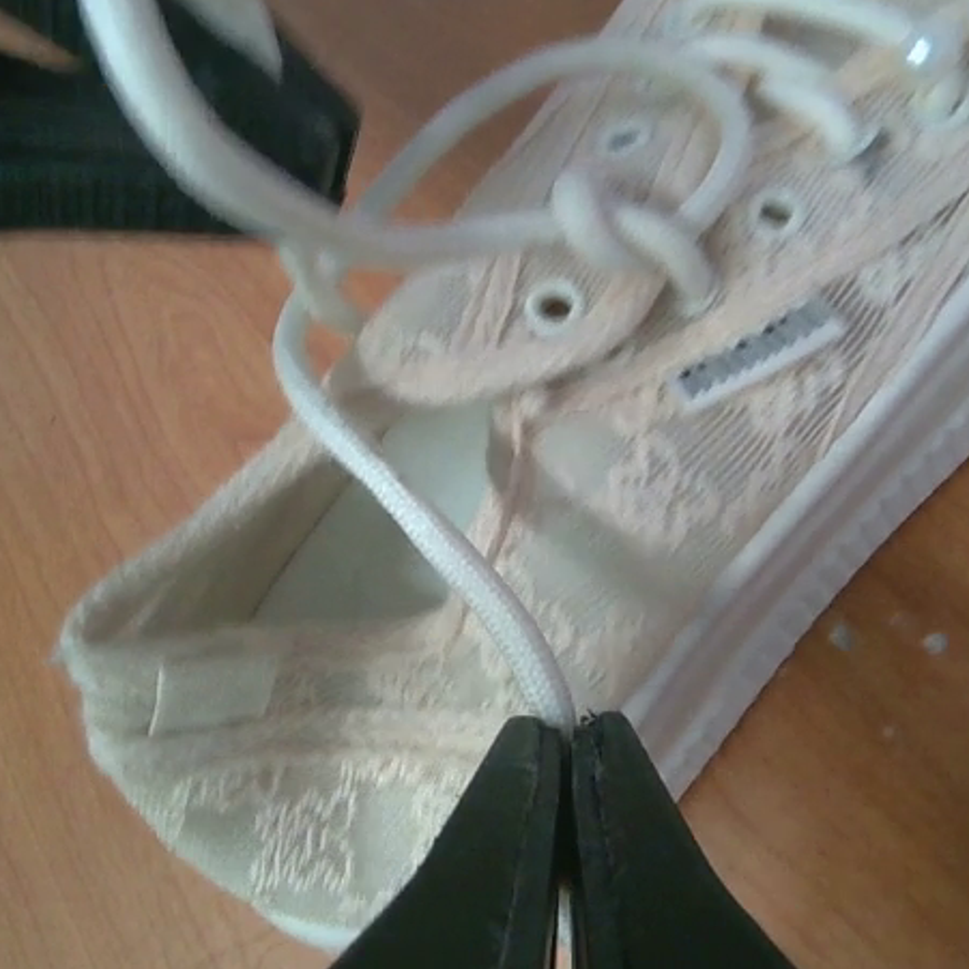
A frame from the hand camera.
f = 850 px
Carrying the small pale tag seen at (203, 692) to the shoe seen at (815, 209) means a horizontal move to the right in the frame.
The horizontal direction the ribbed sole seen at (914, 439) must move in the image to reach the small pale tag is left.
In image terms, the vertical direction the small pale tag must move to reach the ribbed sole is up.
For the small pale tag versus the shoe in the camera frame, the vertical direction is down.
